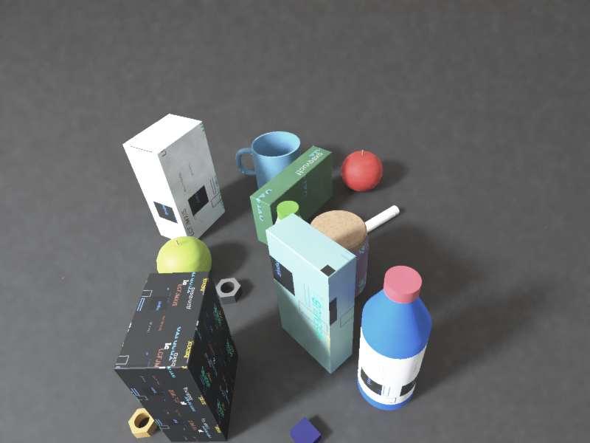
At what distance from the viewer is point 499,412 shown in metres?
0.419

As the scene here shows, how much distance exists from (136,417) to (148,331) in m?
0.161

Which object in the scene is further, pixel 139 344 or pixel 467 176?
pixel 467 176

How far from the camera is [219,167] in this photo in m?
0.807

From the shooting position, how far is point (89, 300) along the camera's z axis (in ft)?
1.883

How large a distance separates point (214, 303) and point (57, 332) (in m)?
0.290

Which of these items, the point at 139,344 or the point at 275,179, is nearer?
the point at 139,344

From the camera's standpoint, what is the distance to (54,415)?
45.2 cm

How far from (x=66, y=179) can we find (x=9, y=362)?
42.4 cm

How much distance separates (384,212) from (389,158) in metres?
0.184

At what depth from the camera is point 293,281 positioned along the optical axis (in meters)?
0.409

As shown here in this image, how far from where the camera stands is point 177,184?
0.573 metres

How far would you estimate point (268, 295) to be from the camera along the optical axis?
55.6 cm

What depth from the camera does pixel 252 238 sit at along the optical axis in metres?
0.643

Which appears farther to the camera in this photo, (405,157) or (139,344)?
(405,157)

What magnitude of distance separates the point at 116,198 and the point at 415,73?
32.67 inches

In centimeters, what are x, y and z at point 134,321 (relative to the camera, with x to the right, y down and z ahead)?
(-14.1, 8.8, 34.4)

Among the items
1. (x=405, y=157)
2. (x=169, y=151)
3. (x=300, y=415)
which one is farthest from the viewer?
(x=405, y=157)

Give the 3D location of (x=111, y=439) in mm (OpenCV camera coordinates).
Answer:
(-200, 238, 428)

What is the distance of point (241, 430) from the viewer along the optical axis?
425 millimetres

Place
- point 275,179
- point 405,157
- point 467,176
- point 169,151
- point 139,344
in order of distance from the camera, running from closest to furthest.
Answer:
point 139,344, point 169,151, point 275,179, point 467,176, point 405,157

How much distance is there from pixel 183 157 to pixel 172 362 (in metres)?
0.333

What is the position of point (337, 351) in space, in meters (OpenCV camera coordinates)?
(0.048, 0.146, 0.442)
